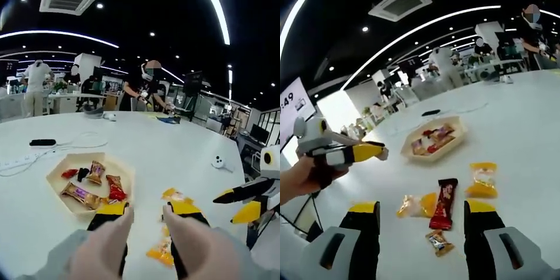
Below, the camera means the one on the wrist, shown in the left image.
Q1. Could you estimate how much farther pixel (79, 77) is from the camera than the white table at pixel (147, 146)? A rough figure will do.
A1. About 2.73 metres.

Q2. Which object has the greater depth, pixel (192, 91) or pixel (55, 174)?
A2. Pixel (192, 91).

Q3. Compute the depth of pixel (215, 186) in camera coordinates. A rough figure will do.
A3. About 0.34 metres.

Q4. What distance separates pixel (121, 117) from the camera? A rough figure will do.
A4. About 1.01 metres.

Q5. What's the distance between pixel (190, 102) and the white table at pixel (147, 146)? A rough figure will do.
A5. About 1.50 metres.

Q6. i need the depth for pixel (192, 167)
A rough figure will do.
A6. About 0.44 metres.

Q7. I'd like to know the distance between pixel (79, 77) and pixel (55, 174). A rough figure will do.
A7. About 4.10 metres.

